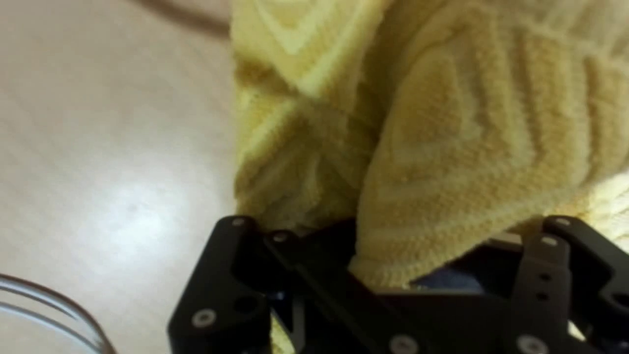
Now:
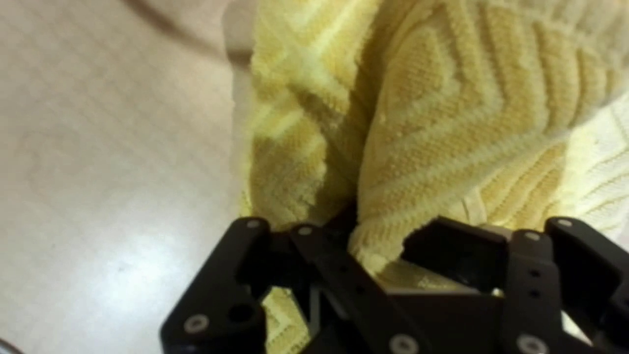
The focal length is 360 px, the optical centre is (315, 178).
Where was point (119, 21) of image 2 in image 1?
out of view
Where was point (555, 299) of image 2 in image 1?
on the gripper
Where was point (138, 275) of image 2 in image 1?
hidden
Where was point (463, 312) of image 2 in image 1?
on the gripper
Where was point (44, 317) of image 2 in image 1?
[118, 282]
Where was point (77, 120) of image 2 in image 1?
[170, 72]
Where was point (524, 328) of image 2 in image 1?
on the gripper
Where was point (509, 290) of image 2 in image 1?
on the gripper
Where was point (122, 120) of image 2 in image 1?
[219, 76]
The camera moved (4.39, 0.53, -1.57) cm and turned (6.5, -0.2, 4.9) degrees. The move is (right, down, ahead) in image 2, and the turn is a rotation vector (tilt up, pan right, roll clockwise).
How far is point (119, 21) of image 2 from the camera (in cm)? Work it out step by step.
Match in image 1: out of view, so can't triangulate
Depth ~ 14.3 cm
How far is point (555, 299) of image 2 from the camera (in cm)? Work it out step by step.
Match in image 1: it moves with the camera, so can't triangulate
Depth ~ 8.2 cm
